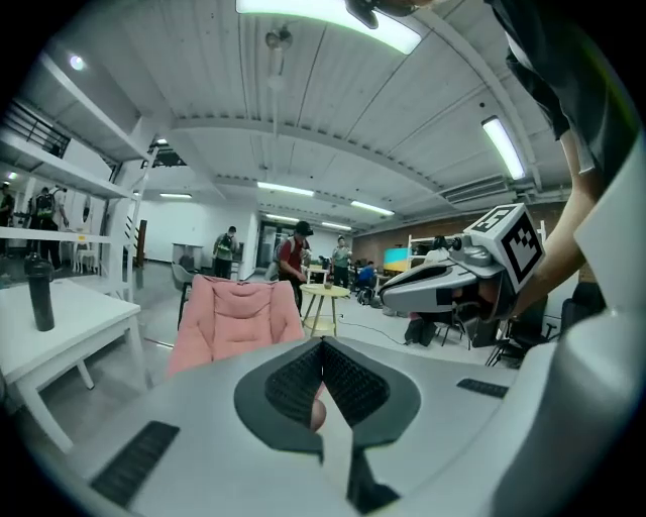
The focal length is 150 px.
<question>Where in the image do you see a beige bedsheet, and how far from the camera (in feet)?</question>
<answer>beige bedsheet not visible</answer>
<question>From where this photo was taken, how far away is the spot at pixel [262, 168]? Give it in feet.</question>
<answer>10.1</answer>
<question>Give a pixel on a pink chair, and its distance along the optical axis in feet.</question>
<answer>[234, 320], 2.7 feet</answer>
